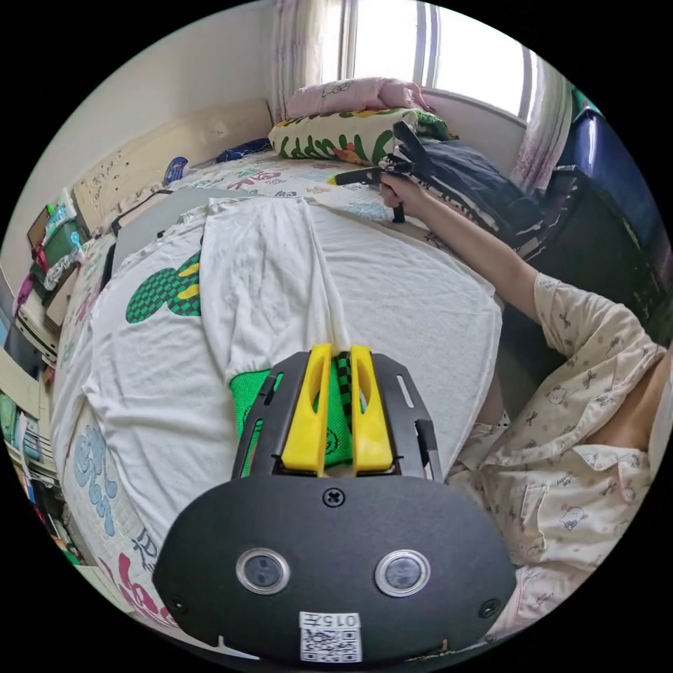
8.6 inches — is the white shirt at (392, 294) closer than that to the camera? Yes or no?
no
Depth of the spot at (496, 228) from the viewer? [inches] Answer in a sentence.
In camera coordinates, the spot at (496, 228) has a depth of 14.0 inches.
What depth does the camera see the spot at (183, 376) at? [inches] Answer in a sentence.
The range from the camera to the spot at (183, 376) is 8.5 inches.
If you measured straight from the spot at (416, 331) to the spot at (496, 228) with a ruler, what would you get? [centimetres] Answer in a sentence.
As the crow flies, the spot at (416, 331) to the spot at (496, 228) is 41.3 centimetres.
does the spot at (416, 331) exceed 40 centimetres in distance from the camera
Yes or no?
no
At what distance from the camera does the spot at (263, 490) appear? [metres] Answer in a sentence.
Relative to the camera, the spot at (263, 490) sits at a depth of 0.045 metres.
